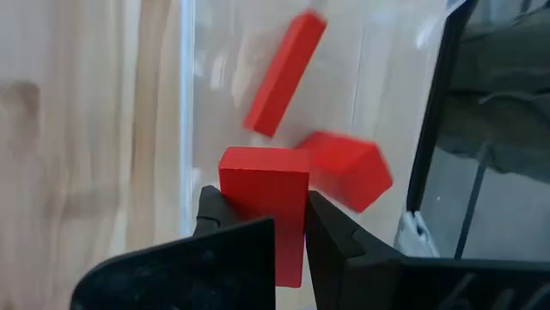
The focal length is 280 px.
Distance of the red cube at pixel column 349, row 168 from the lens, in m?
Estimated at 0.148 m.
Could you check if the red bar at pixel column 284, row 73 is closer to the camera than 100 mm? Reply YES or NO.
NO.
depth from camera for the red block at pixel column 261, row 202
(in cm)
It's 9.5 cm away.
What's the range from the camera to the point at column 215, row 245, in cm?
Somewhere near 4.6 cm.
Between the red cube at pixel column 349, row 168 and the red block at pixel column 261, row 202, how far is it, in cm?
I get 6.9 cm.
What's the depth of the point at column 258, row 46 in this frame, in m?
Maybe 0.181 m.
